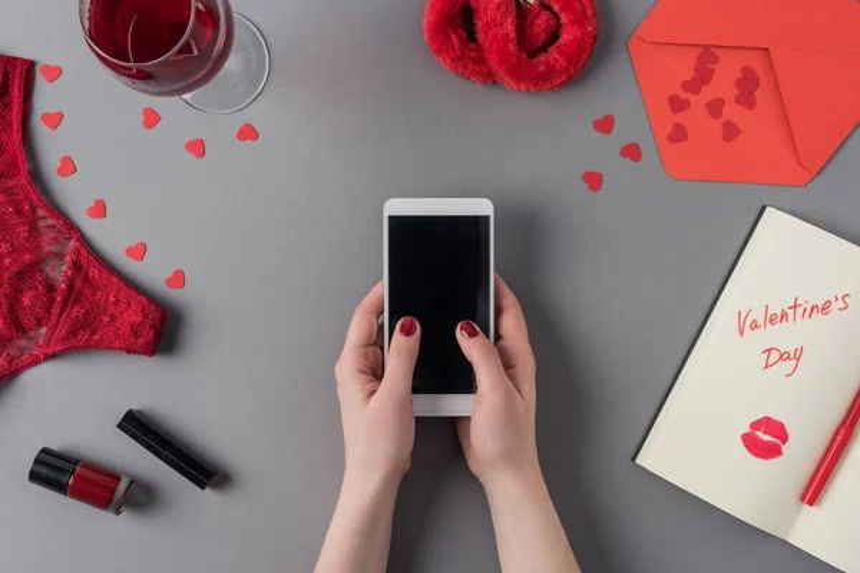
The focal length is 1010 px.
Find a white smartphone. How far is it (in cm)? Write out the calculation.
Pixel: (440, 291)
Opposite edges: (435, 199), (443, 414)
Span in pixels = √((443 − 435)² + (414 − 199)²) = 215 px
True span ≈ 14.9 cm
Depth = focal length × true span / span in pixels = 1010 × 14.9 / 215 = 70.0 cm
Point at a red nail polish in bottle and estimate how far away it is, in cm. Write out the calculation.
Pixel: (80, 480)
Opposite edges: (33, 463), (128, 499)
Span in pixels = √((128 − 33)² + (499 − 463)²) = 102 px
True span ≈ 7.0 cm
Depth = focal length × true span / span in pixels = 1010 × 7.0 / 102 = 69.3 cm
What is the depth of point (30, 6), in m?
0.72
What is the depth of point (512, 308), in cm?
70.1
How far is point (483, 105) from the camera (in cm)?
72.3
